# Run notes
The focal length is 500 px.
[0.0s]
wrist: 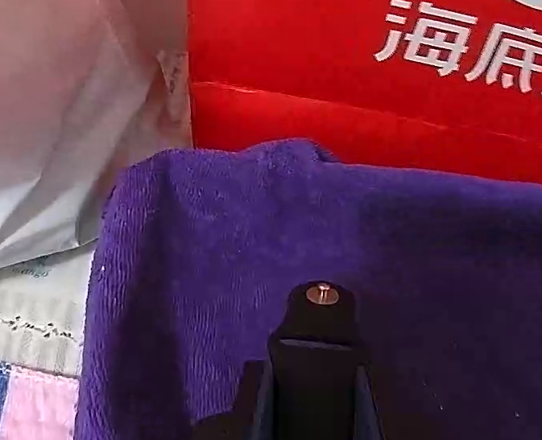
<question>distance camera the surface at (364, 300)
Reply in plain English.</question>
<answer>The depth of the surface at (364, 300) is 18.7 cm.</answer>
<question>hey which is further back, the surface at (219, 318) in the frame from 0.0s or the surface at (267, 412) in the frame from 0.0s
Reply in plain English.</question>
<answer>Between the surface at (219, 318) in the frame from 0.0s and the surface at (267, 412) in the frame from 0.0s, the one lying at greater depth is the surface at (219, 318) in the frame from 0.0s.</answer>
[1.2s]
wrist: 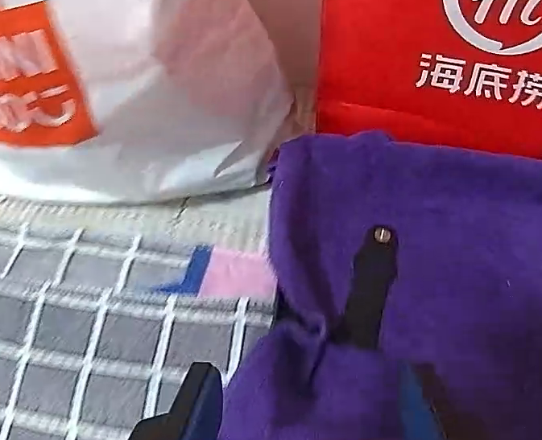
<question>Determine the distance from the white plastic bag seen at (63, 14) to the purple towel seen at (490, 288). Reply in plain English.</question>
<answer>Measured point to point, the white plastic bag seen at (63, 14) and the purple towel seen at (490, 288) are 29.0 cm apart.</answer>
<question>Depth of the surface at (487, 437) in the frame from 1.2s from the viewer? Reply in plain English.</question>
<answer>The surface at (487, 437) in the frame from 1.2s lies at roughly 7.9 cm from the camera.</answer>
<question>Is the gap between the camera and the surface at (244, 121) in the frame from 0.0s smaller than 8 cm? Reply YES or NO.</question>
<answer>NO.</answer>
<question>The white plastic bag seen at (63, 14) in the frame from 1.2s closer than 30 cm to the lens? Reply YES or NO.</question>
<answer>YES.</answer>
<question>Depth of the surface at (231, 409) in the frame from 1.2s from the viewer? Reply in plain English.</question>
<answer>The distance from the camera to the surface at (231, 409) in the frame from 1.2s is 21.4 cm.</answer>
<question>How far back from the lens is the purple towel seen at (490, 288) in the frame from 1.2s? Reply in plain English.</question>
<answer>Measured from the camera, the purple towel seen at (490, 288) in the frame from 1.2s is 29.4 cm away.</answer>
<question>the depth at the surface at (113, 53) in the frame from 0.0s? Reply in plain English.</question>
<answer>The camera sees the surface at (113, 53) in the frame from 0.0s at a depth of 17.0 cm.</answer>
